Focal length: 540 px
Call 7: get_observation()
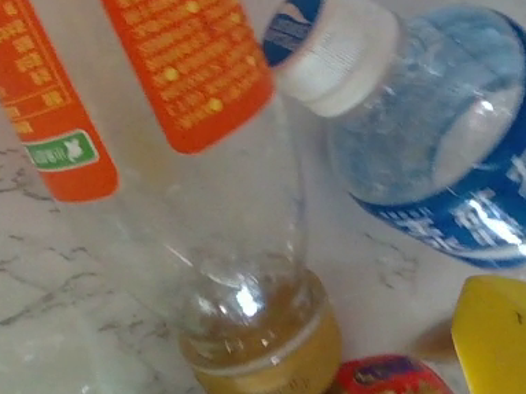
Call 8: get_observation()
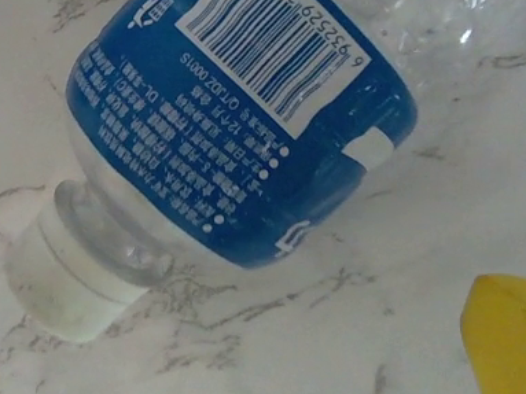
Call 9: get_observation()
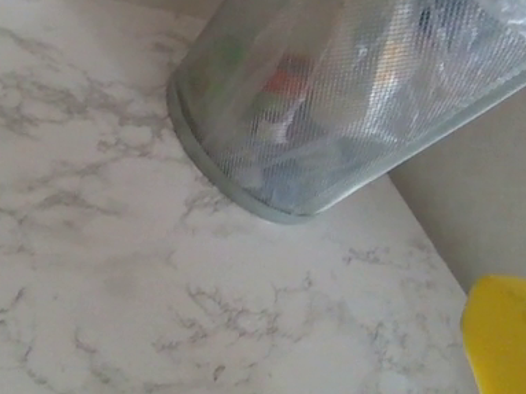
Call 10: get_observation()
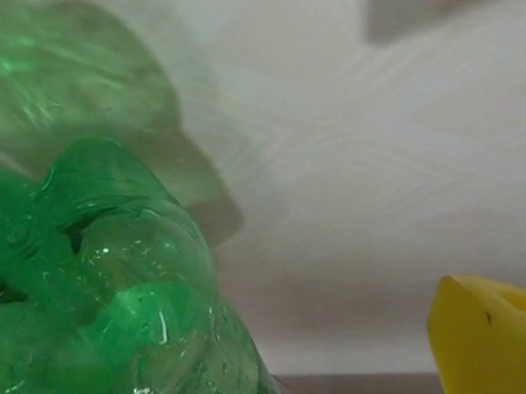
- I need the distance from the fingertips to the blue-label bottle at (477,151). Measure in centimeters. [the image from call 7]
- 8 cm
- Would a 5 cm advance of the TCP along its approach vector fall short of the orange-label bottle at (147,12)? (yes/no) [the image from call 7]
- no
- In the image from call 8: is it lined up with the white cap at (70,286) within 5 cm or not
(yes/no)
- yes
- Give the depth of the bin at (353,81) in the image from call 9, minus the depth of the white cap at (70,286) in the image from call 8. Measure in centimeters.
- 28 cm
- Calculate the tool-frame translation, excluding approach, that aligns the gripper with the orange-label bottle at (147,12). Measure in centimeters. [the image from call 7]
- left: 1 cm and up: 4 cm
